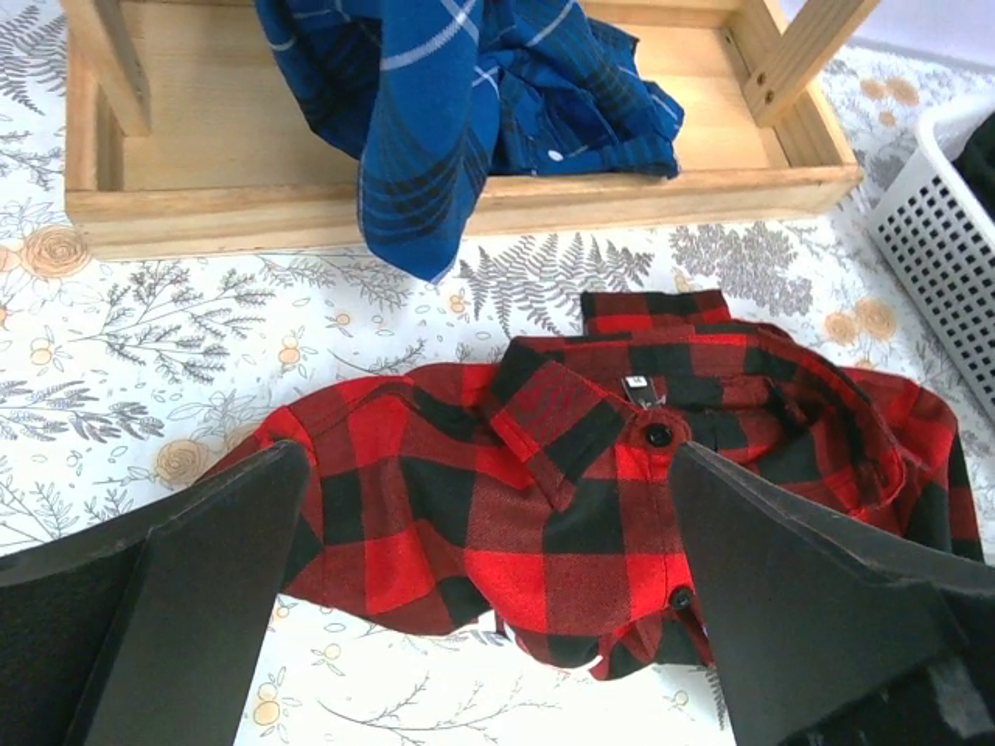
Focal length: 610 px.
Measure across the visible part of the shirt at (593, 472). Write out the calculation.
Real size: about 18.7 cm
Edge pixels: (545, 337), (662, 663)
Size in pixels = sqrt((662 - 545)^2 + (663 - 337)^2) = 346 px
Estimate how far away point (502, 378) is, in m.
0.328
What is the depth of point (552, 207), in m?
0.428
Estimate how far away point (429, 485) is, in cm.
27.6
